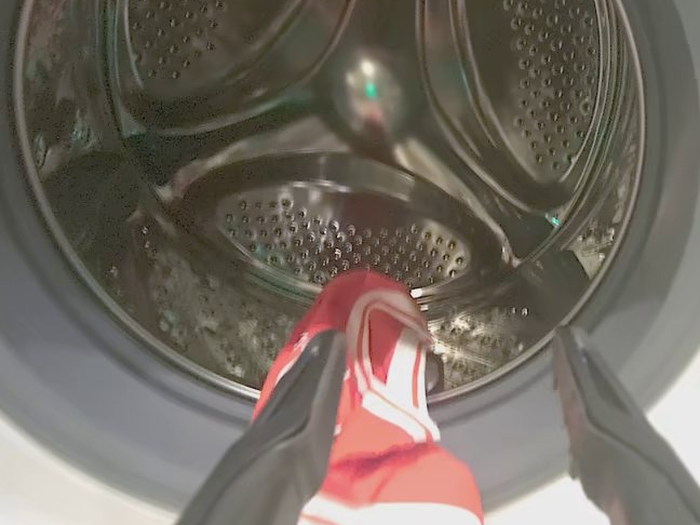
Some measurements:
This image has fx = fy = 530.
Where in the image do you see the drum, and how far from the camera (in cm)? -> 337,229, 61 cm
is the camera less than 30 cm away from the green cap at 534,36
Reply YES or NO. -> I don't see the green cap anywhere in the frame.
